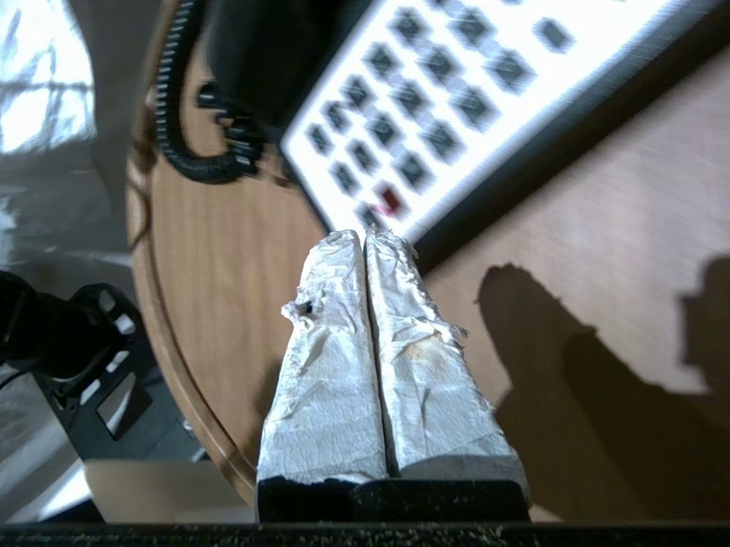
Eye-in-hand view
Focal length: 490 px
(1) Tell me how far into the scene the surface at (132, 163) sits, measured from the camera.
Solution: Somewhere near 35.1 centimeters.
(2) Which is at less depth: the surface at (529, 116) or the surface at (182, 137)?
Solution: The surface at (529, 116) is closer.
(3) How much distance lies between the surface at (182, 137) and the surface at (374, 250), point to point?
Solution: That's roughly 25.7 centimeters.
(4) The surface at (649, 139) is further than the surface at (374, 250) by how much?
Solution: Estimated 6.4 centimeters.
